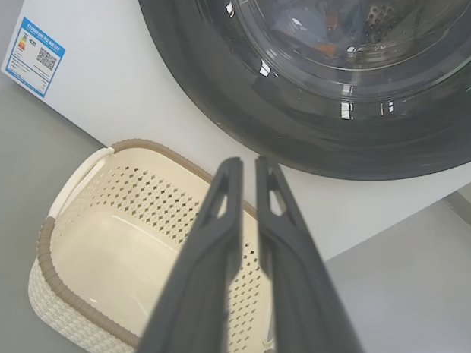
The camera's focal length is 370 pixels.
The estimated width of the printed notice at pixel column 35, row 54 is 7.0cm.
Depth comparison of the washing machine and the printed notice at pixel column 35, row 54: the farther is the printed notice.
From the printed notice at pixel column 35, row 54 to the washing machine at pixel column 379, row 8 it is 46.1cm.
